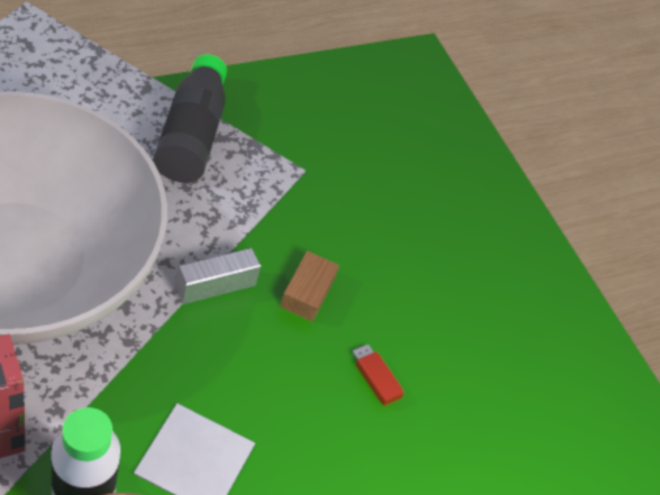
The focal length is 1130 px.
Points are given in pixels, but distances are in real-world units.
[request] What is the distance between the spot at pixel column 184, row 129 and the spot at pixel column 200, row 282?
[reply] Approx. 13.8 centimeters.
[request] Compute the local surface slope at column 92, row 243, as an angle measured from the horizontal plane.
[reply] Approx. 31 deg.
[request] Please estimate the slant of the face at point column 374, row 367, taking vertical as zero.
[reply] Approx. 89 deg.
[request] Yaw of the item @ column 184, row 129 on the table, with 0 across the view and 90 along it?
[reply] Approx. 81 deg.
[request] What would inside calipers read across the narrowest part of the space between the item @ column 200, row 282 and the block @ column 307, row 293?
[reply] Approx. 2.5 centimeters.
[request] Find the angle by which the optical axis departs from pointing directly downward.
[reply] Approx. 39 deg.
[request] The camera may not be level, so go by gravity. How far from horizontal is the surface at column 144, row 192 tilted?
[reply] Approx. 64 deg.
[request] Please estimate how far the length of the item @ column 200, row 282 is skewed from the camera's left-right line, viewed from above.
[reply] Approx. 25 deg.
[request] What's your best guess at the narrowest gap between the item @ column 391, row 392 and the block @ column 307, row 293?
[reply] Approx. 4.0 centimeters.
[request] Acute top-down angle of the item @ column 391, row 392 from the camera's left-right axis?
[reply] Approx. 58 deg.
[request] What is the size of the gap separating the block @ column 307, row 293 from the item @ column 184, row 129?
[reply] Approx. 10.7 centimeters.
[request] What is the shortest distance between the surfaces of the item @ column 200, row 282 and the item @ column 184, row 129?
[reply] Approx. 8.6 centimeters.
